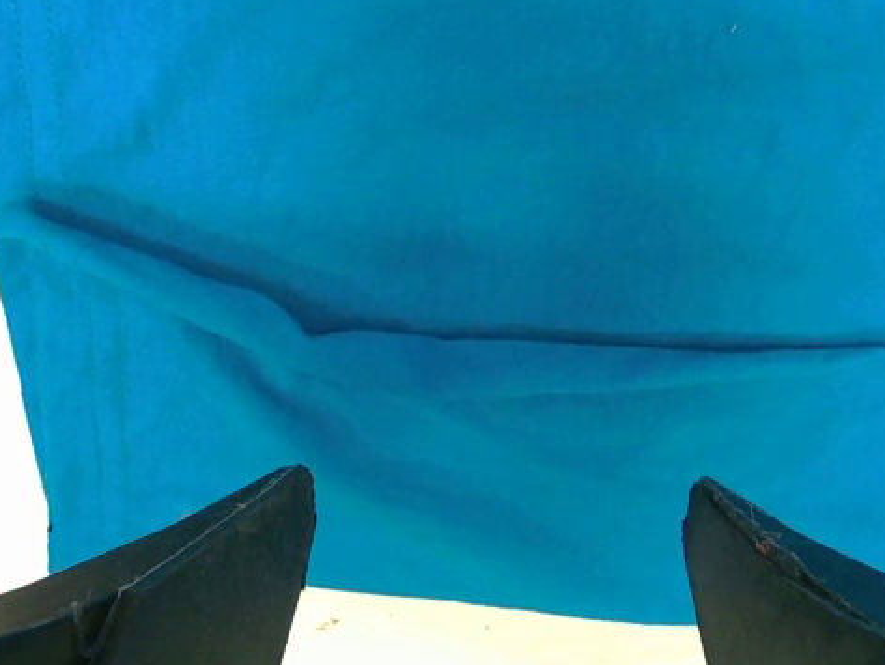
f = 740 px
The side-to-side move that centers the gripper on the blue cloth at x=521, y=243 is 0.4 cm right.
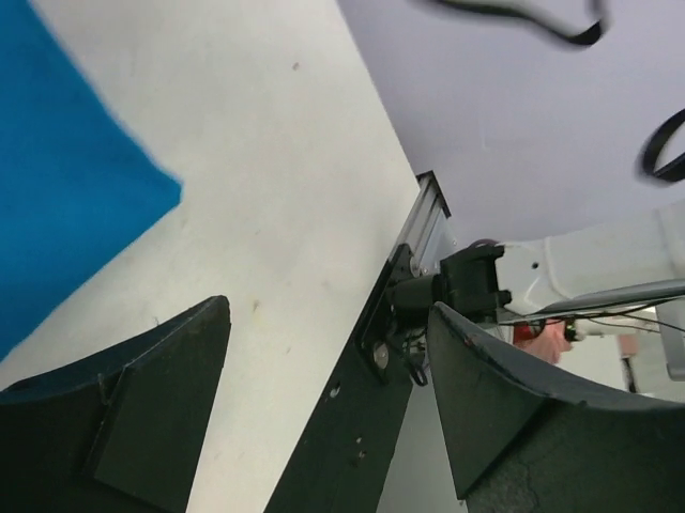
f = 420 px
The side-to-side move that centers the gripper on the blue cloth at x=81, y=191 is 13.8 cm left.
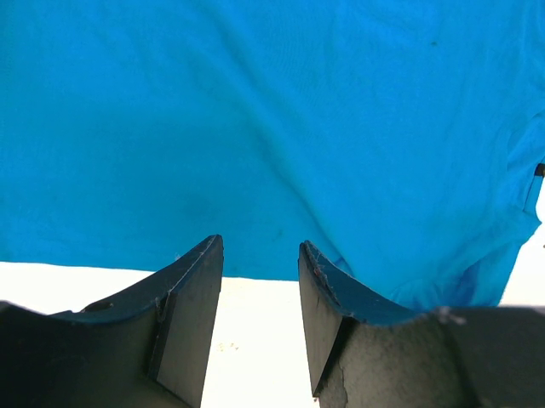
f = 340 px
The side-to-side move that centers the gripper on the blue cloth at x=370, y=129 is 10.0 cm right.
